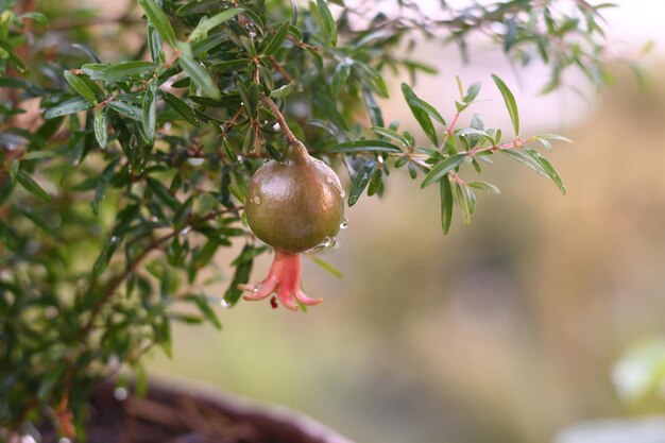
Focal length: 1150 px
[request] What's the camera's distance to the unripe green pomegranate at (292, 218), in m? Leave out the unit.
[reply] 0.380
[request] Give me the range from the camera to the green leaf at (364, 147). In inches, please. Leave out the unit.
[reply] 16.5
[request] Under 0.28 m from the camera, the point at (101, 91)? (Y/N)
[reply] N
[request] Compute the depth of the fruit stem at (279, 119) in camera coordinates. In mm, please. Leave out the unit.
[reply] 377
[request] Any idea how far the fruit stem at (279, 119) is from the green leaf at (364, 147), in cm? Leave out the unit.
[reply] 5.3
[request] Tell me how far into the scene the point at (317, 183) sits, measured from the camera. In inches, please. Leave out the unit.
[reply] 15.1
